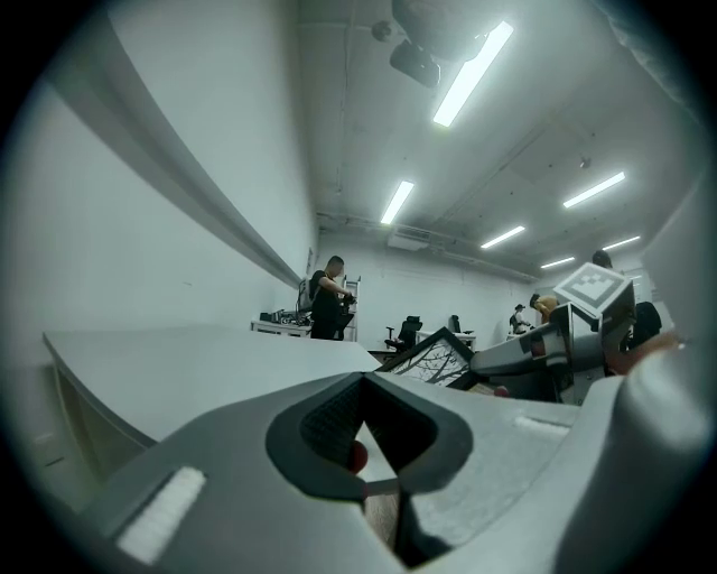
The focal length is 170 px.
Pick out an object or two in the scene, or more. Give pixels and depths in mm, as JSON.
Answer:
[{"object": "person", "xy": [332, 297], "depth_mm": 1828}]

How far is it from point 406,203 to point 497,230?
269.1cm

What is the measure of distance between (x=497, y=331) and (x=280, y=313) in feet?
19.79

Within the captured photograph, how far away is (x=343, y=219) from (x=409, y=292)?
2.39 m

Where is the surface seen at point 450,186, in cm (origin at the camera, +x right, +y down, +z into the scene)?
(164.8, -184.0, 256.7)

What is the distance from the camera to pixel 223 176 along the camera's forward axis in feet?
2.11

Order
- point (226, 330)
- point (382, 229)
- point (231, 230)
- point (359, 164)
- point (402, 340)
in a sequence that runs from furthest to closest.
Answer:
point (382, 229), point (402, 340), point (359, 164), point (231, 230), point (226, 330)

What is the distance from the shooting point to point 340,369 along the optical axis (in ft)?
1.79

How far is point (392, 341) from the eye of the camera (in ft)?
10.35

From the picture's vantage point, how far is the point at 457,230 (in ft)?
12.99

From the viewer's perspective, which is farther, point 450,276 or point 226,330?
point 450,276

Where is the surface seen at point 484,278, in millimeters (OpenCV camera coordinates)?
(3966, -314, 4659)

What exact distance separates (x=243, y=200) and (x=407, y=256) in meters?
4.03

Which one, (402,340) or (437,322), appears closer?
(402,340)

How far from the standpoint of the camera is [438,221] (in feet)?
11.95

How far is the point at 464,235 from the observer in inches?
163.94

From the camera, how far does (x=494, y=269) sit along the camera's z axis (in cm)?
480.6

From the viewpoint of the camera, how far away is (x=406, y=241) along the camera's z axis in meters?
3.91
